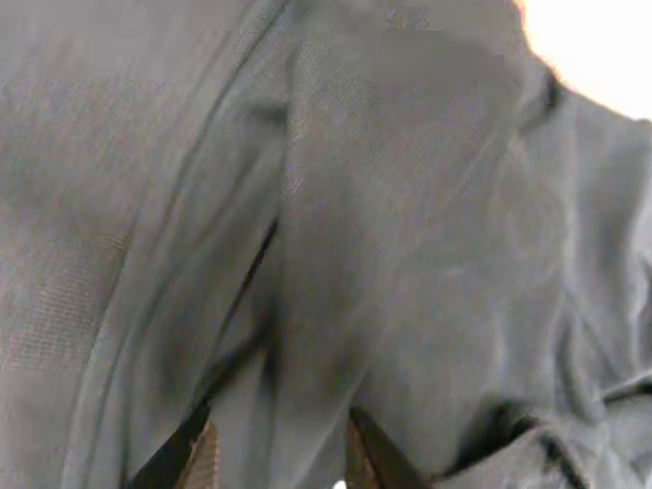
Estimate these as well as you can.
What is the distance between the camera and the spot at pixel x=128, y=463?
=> In this image, the depth of the spot at pixel x=128, y=463 is roughly 13.2 centimeters.
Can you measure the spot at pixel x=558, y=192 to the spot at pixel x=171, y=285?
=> The distance separating the spot at pixel x=558, y=192 and the spot at pixel x=171, y=285 is roughly 16.6 centimeters.
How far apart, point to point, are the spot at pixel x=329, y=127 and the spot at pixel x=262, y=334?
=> The straight-line distance between the spot at pixel x=329, y=127 and the spot at pixel x=262, y=334 is 6.7 centimeters.
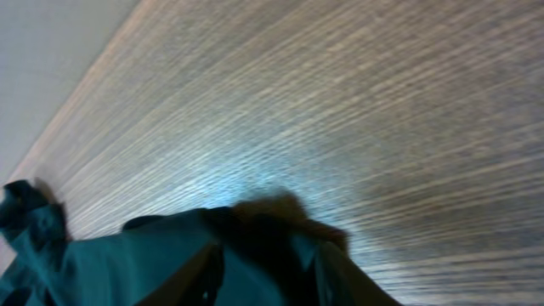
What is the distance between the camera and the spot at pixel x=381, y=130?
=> In this image, the depth of the spot at pixel x=381, y=130 is roughly 11.4 centimeters.
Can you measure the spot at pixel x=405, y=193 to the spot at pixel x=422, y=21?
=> The distance separating the spot at pixel x=405, y=193 and the spot at pixel x=422, y=21 is roughly 6.7 centimeters.
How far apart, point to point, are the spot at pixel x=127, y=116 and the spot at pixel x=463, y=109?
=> The straight-line distance between the spot at pixel x=127, y=116 and the spot at pixel x=463, y=109 is 23.4 centimeters.
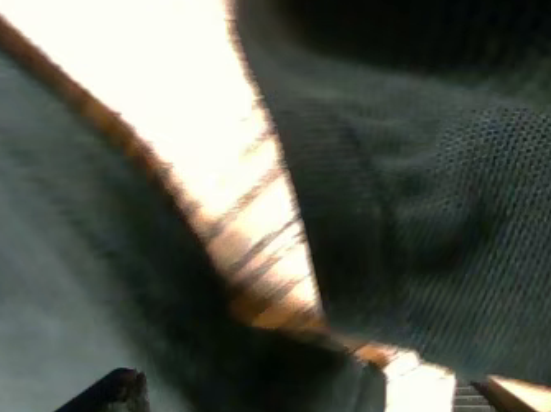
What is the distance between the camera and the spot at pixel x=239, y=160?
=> In this image, the depth of the spot at pixel x=239, y=160 is roughly 9.1 centimeters.
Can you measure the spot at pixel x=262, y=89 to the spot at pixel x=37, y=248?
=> The distance separating the spot at pixel x=262, y=89 and the spot at pixel x=37, y=248 is roughly 6.7 centimeters.
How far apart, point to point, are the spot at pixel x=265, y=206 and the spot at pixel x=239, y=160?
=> The straight-line distance between the spot at pixel x=265, y=206 and the spot at pixel x=239, y=160 is 1.1 centimeters.
